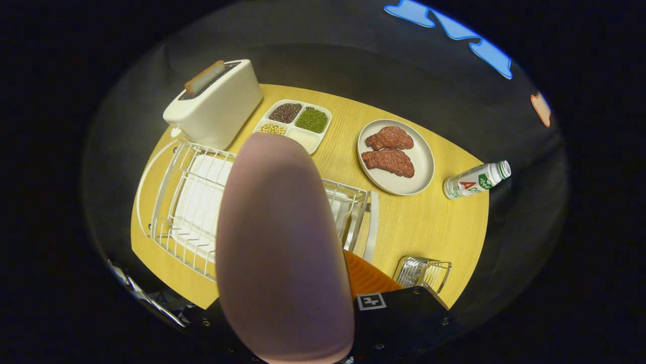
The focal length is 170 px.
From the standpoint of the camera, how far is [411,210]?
333 millimetres

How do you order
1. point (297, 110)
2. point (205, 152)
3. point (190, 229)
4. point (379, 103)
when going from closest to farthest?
point (190, 229) → point (205, 152) → point (297, 110) → point (379, 103)

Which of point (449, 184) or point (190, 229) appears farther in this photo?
point (449, 184)

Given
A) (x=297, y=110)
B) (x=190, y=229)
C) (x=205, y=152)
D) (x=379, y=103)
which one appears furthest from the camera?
(x=379, y=103)

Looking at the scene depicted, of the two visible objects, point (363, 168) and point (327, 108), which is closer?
point (363, 168)

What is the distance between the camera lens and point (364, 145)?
355 mm

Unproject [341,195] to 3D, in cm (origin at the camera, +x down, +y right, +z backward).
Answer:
(1.5, 2.5, -31.4)

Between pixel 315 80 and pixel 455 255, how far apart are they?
2.251 ft

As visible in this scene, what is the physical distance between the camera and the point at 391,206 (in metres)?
0.332

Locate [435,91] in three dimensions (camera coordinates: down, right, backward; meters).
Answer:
(-0.300, 0.291, -0.299)

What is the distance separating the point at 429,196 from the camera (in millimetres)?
346

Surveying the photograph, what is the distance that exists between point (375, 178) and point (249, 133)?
0.317 meters

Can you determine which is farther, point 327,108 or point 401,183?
point 327,108

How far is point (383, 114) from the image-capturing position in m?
0.407

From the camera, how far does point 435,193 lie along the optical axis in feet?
1.148

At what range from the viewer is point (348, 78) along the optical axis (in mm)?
357

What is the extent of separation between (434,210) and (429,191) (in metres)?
0.056

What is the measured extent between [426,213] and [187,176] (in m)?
0.575

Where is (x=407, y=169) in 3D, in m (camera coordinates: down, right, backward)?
(-0.050, 0.177, -0.341)

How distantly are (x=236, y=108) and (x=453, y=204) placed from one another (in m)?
0.596

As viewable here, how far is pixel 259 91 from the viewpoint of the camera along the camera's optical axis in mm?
334

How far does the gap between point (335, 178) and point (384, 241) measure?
0.594 feet

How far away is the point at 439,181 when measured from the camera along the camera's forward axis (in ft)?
1.183
